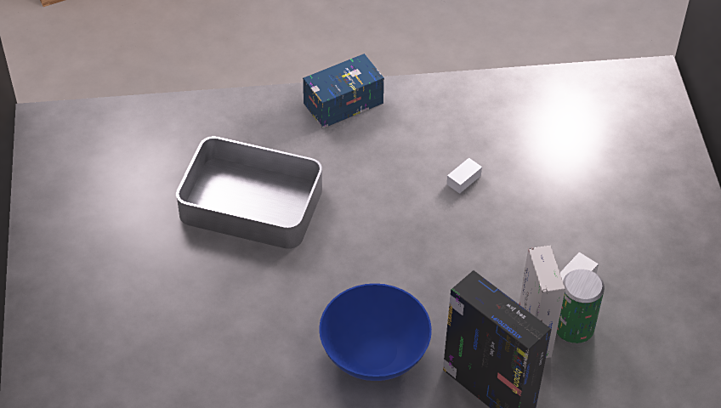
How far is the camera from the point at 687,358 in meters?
2.33

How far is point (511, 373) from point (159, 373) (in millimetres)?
567

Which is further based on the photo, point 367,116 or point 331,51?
point 331,51

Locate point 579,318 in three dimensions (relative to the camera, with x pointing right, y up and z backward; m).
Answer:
(0.348, -0.182, -2.286)

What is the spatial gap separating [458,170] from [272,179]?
0.33m

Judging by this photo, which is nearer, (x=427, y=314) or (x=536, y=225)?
(x=427, y=314)

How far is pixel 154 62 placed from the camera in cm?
362.9

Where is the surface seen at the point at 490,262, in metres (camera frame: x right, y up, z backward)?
(0.221, -0.099, -2.450)

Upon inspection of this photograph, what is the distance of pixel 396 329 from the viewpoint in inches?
92.45

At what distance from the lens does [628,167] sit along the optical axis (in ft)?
8.49

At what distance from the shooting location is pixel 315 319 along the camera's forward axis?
2372mm

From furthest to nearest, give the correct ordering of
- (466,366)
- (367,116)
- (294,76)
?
1. (294,76)
2. (367,116)
3. (466,366)

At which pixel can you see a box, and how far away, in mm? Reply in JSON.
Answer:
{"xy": [543, 289], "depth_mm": 2181}

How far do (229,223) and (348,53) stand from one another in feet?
4.21

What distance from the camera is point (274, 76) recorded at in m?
3.60

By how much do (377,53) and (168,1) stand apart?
1.896ft

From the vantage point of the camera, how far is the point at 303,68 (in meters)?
3.62

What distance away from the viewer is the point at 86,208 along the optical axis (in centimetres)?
251.6
